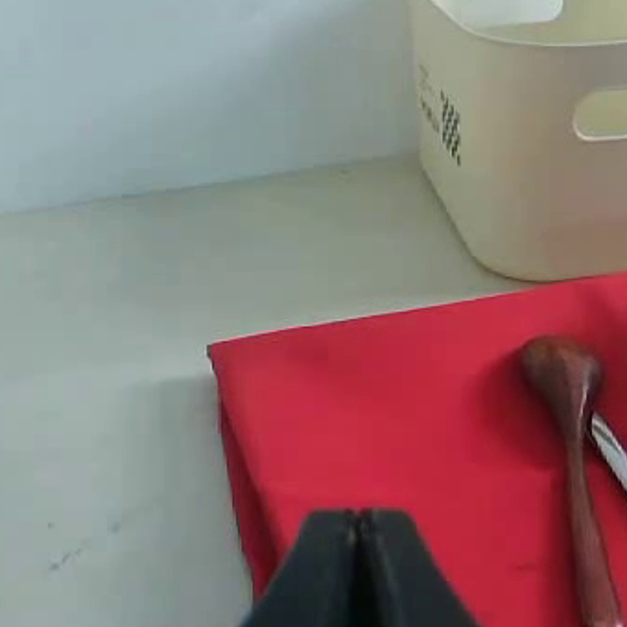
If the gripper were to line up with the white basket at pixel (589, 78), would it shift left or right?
Right
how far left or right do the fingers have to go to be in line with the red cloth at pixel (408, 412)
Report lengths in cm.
2.4 cm to the right
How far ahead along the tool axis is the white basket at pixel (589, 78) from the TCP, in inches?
14.4 in
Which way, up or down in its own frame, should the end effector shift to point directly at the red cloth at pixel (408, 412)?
Down
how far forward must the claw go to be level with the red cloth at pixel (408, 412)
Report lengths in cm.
28.6 cm
